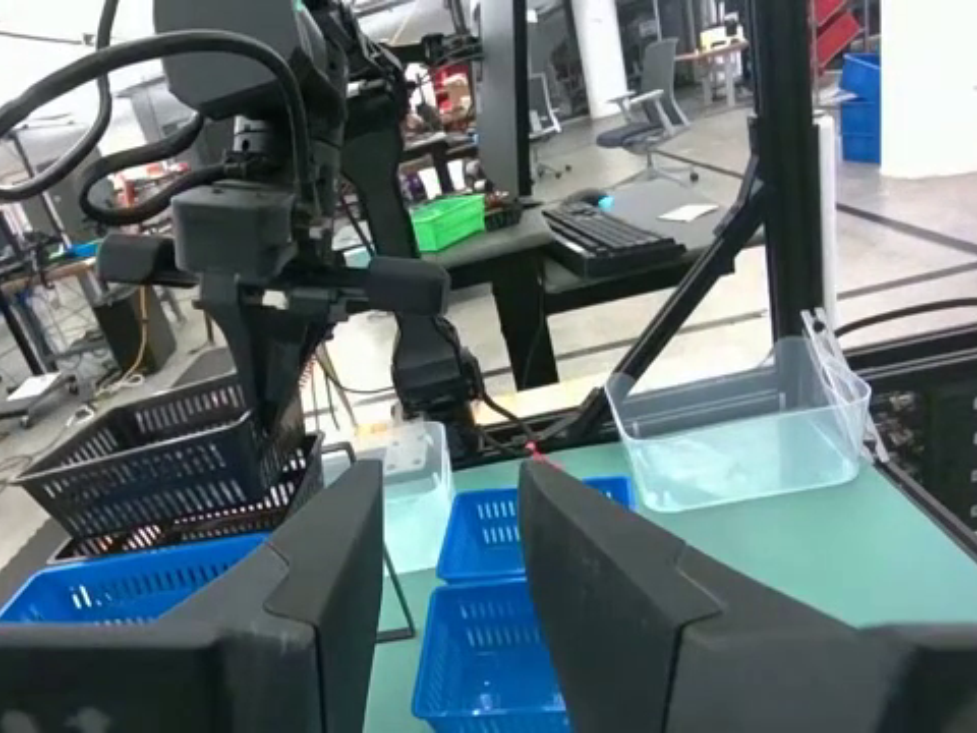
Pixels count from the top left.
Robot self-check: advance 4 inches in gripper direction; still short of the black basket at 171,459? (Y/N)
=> Y
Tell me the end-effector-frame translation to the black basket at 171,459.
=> 5.5 inches left; 4.8 inches down; 9.6 inches forward
